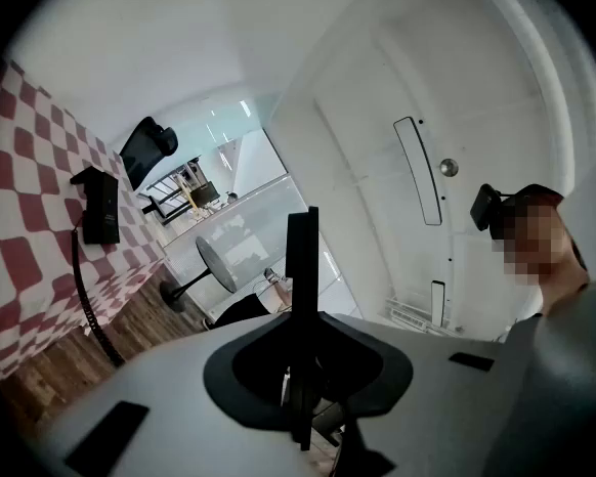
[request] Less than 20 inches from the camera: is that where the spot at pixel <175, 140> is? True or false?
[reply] False
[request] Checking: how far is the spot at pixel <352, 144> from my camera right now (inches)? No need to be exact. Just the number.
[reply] 82
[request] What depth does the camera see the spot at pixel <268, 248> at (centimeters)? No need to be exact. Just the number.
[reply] 247
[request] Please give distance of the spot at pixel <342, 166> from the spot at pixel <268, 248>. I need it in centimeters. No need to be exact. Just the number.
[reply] 194
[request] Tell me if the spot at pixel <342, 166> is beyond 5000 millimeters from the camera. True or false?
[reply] False
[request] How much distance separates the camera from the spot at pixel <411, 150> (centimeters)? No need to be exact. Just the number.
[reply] 117
